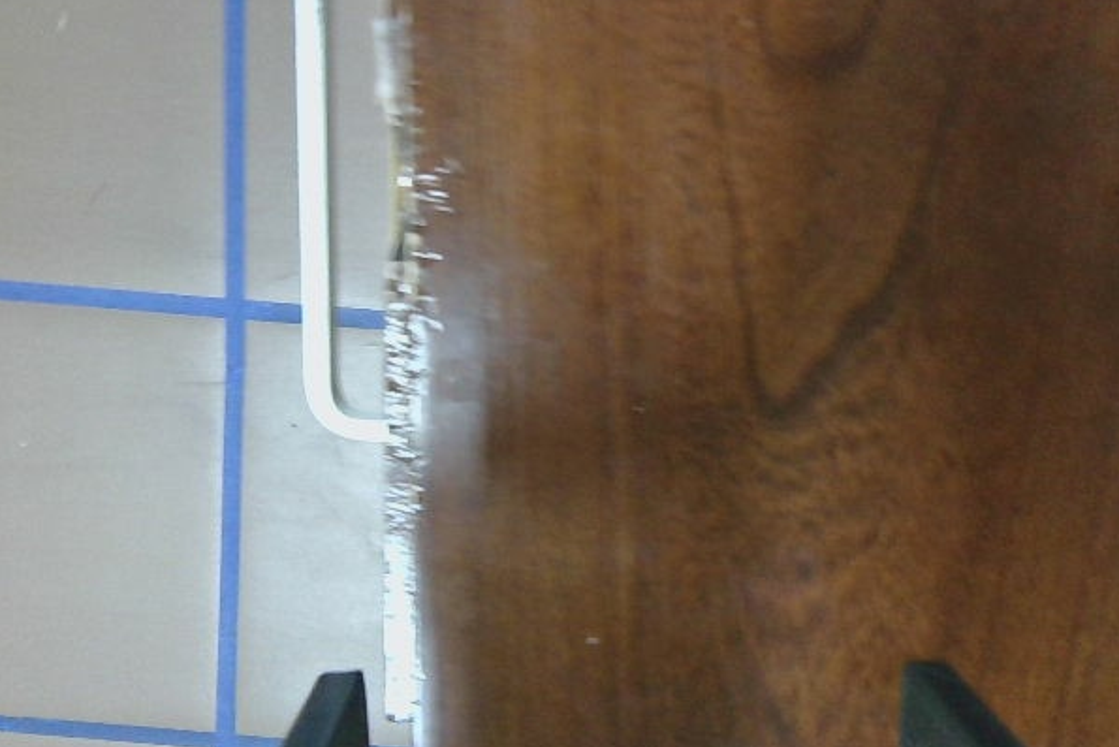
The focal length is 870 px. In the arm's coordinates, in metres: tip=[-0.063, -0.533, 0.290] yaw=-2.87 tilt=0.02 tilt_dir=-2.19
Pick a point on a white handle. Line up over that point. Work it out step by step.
White handle: pixel (318, 322)
Spot straight below the gripper: (602, 549)
Error right in the image ≈ -0.131 m
Error up in the image ≈ 0.058 m
Image right, in the arm's axes = (cos(yaw), sin(yaw)) = (cos(-2.87), sin(-2.87)) = (-0.963, -0.268)
Image up, in the arm's axes = (-sin(yaw), cos(yaw)) = (0.268, -0.963)
Move = error right × image right + error up × image up = -0.131 × (-0.963, -0.268) + 0.058 × (0.268, -0.963) = (0.142, -0.021) m
Target = tip + move = (-0.063, -0.533) + (0.142, -0.021) = (0.079, -0.554) m
Distance to move = √(0.142² + (-0.021)²) = 0.144 m
Already lined up (within 0.02 m)? 0.144 ≥ 0.02, so no
